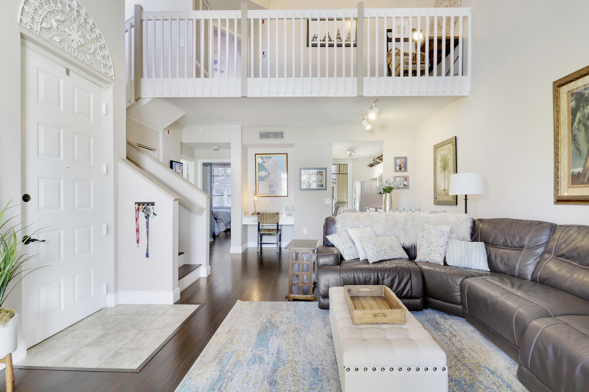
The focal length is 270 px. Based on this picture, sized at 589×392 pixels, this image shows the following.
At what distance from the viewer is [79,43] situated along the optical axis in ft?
8.02

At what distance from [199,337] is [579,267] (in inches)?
114

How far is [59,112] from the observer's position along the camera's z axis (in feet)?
7.59

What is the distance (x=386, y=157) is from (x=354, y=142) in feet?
3.76

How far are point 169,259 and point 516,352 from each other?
307 centimetres

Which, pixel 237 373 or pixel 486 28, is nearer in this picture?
pixel 237 373

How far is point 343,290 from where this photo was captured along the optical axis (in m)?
2.18

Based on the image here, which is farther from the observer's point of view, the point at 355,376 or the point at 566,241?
the point at 566,241

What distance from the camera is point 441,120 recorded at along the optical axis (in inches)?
175

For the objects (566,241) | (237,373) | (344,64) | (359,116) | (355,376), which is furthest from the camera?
(359,116)

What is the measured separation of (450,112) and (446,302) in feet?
9.85

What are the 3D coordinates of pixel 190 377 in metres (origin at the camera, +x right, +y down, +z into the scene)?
(-0.66, 1.15, 1.69)

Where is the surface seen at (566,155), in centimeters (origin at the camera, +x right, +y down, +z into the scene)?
(232, -34, 228)

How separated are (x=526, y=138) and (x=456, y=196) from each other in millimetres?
1414

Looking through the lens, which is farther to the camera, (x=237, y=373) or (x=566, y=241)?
(x=566, y=241)

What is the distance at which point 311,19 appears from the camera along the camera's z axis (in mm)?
3796

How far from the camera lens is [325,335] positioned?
7.19ft

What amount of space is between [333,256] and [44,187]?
8.63ft

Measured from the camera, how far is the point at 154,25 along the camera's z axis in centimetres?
369

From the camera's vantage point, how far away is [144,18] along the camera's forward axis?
12.2 ft

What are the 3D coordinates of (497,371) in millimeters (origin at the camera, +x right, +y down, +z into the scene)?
(1312, 1136, 1734)

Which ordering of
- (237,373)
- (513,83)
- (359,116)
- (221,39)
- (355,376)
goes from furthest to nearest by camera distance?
(221,39), (359,116), (513,83), (237,373), (355,376)

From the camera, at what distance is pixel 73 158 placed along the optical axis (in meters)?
2.45
